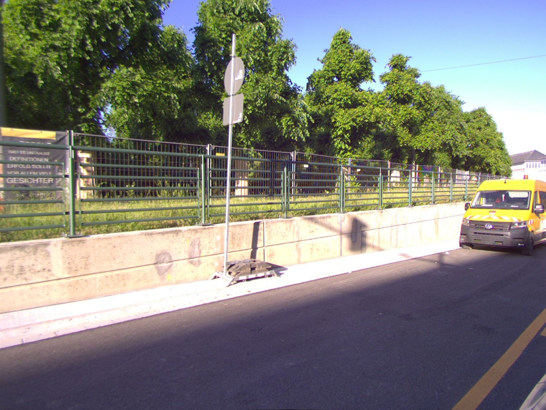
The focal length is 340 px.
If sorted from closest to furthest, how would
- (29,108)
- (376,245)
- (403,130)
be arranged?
1. (376,245)
2. (29,108)
3. (403,130)

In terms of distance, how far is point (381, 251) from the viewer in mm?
9285

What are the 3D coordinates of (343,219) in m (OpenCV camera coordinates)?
(1.77, 0.34, 8.45)

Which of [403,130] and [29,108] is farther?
[403,130]

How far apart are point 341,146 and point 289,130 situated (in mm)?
6113

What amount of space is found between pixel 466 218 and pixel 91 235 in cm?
1135

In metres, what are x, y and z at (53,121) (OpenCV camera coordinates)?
(-10.88, -4.01, 17.32)

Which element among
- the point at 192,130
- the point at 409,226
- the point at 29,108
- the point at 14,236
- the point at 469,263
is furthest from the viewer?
the point at 192,130

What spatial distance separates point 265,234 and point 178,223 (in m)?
1.68

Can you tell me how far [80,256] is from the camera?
4724 mm

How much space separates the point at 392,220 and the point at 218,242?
6045mm

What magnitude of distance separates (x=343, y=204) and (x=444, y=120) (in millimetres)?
18523

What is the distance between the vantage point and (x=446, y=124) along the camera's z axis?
28893 mm

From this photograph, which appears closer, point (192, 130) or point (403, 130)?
point (192, 130)

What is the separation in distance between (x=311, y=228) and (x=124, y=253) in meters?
4.00

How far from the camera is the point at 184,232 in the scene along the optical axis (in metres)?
5.68

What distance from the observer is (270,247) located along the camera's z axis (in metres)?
6.90

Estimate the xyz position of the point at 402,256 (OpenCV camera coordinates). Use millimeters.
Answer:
(3605, 1367, 9289)

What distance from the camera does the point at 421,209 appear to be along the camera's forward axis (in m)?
11.4

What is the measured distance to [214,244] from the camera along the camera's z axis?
19.8ft

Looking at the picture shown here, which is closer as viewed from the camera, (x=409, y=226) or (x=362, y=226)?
(x=362, y=226)

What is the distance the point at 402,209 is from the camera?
412 inches

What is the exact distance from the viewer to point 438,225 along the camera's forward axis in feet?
40.7
